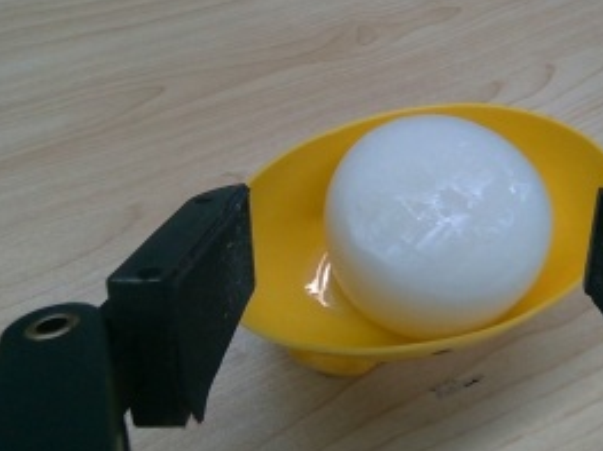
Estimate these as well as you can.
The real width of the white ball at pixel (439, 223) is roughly 6.2 centimeters.
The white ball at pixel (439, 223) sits 13.3 centimeters from the camera.
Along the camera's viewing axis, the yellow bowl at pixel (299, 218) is 16.1 centimeters out.
